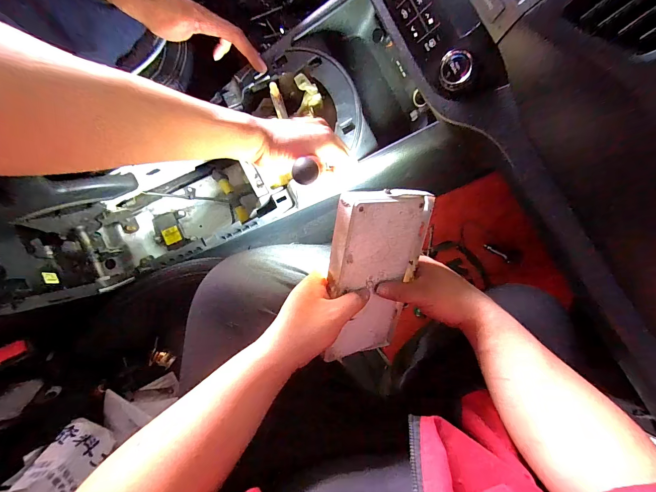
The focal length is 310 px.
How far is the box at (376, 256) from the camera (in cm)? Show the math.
Edges: (388, 189), (362, 351)
True size ≈ 19.8 cm
Apparent size = √((388 - 362)² + (351 - 189)²) = 164 px
Distance from the camera = focal length × true size / apparent size = 310 × 19.8 / 164 = 37.4 cm
